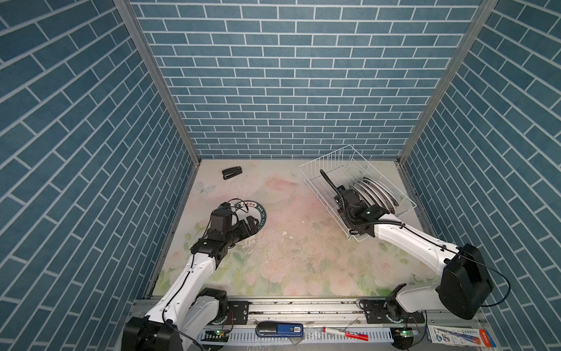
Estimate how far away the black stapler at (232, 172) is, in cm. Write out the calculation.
Edges: (222, 175), (242, 169)
True size ≈ 11.0 cm
Size in pixels = √((242 − 222)² + (175 − 169)²) = 21 px
Focal length ≈ 220 px
Depth = focal length × true size / size in pixels = 220 × 11.0 / 21 = 115.2 cm
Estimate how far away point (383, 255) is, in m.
0.891
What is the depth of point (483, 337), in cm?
69.6
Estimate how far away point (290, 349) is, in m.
0.688
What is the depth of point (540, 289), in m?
0.582
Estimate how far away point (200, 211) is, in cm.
103.7
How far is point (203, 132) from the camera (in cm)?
113.1
